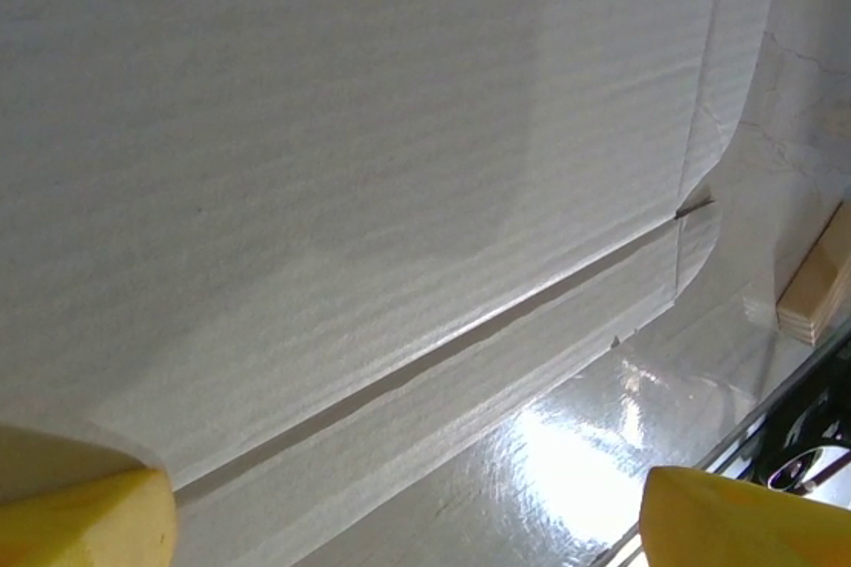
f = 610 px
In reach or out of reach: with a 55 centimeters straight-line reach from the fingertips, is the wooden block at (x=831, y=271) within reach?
yes
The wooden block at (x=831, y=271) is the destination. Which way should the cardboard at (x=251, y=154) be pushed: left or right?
right
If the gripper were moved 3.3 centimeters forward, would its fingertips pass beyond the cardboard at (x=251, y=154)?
yes
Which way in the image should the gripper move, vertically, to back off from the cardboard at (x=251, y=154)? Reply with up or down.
down
